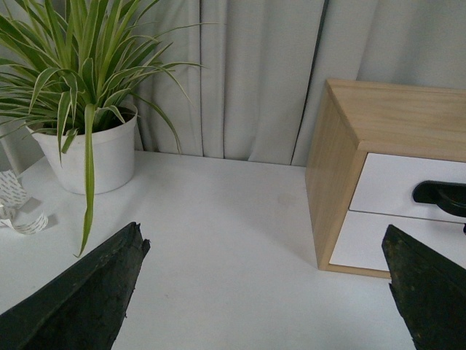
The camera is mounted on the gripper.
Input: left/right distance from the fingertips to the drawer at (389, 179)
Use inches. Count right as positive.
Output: 6.5
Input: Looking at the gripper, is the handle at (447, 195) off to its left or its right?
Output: right
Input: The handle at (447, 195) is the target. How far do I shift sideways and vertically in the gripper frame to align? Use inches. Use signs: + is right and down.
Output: (8.6, 4.0)
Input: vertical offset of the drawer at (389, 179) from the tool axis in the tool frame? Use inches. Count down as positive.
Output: 3.7
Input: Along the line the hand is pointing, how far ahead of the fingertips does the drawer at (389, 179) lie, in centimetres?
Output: 20.0
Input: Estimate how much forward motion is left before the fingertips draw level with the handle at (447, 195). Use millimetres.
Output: 177
